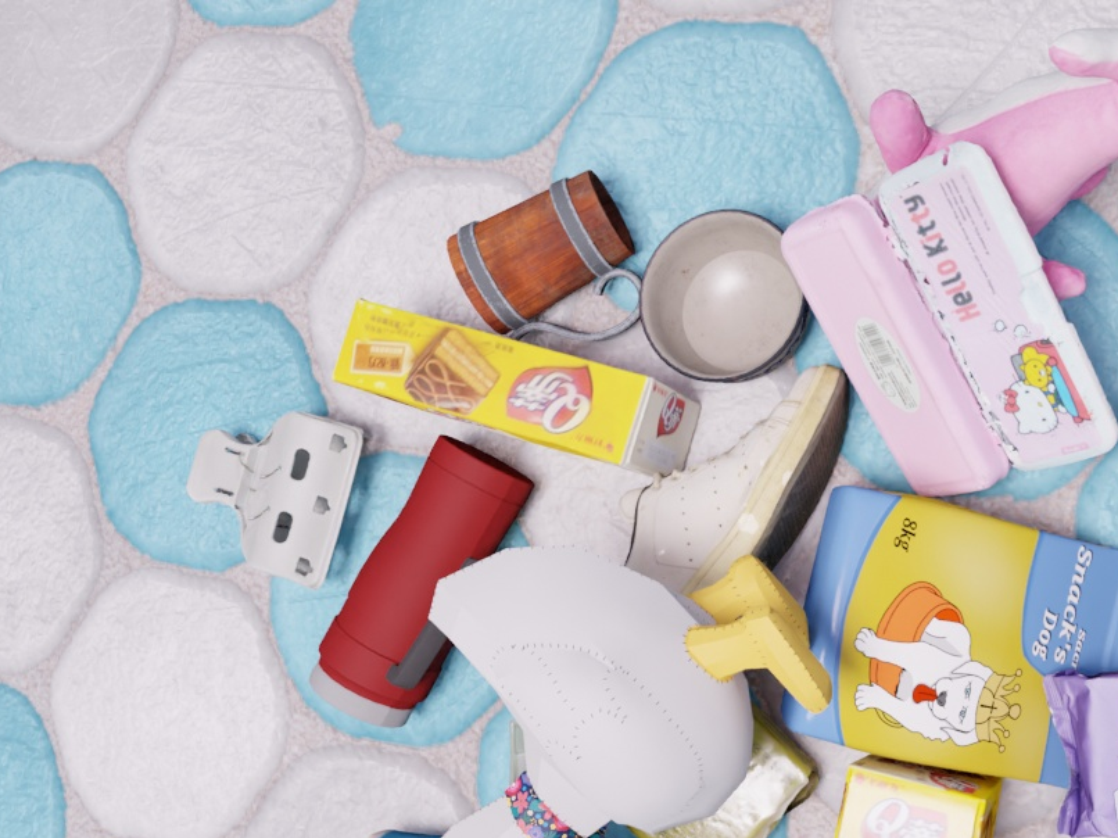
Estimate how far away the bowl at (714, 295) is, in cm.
86.2
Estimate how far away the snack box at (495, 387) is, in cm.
88.0
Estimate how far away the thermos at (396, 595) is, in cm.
89.7
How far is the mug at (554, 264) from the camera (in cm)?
90.3
